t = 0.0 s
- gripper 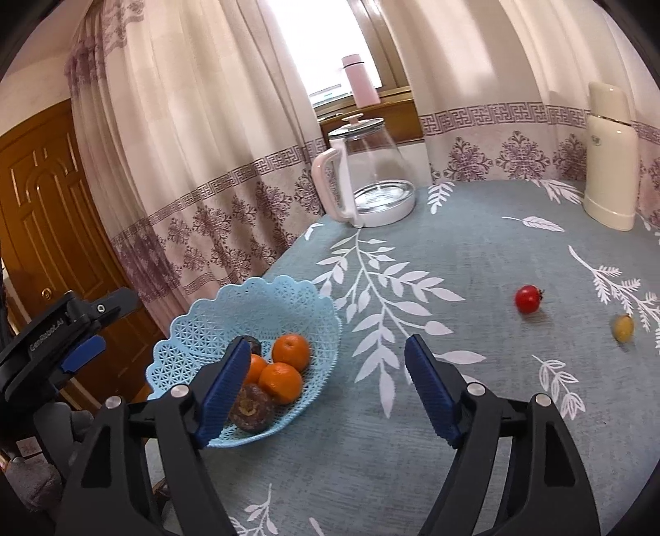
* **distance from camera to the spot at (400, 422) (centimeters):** 17.2
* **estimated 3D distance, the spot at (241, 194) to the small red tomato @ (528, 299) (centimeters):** 76.4
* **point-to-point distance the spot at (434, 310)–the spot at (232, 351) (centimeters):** 22.2
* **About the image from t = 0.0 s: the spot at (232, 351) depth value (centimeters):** 10.0
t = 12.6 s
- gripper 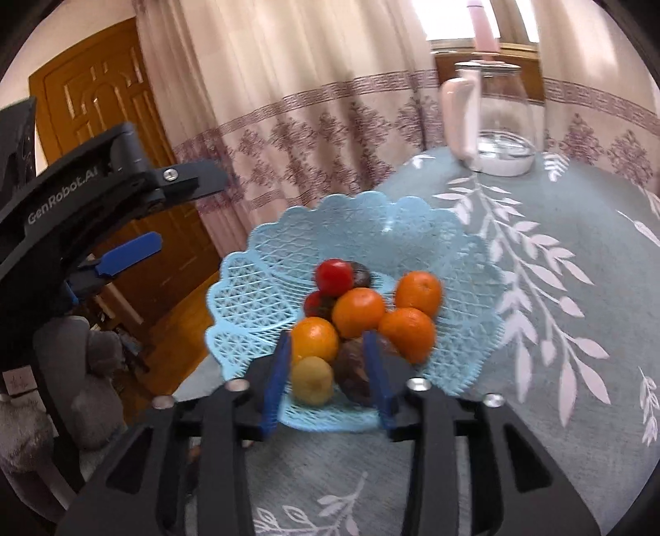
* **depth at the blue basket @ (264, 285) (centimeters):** 22.9
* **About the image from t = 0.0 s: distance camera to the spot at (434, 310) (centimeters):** 25.7
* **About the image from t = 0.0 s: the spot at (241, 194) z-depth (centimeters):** 73.5
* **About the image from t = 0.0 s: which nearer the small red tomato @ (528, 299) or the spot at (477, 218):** small red tomato @ (528, 299)
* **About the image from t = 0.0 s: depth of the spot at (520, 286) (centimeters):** 23.0
